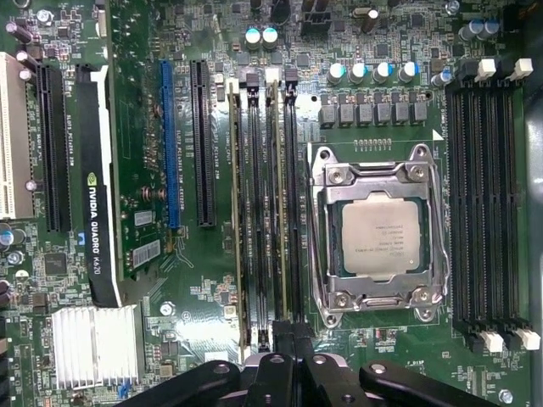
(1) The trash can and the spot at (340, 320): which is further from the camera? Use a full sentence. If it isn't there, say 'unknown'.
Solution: unknown
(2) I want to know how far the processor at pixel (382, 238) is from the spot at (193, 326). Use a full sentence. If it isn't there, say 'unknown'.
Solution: The straight-line distance between the processor at pixel (382, 238) and the spot at (193, 326) is 0.117 m.
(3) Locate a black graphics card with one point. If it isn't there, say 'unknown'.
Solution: (97, 170)
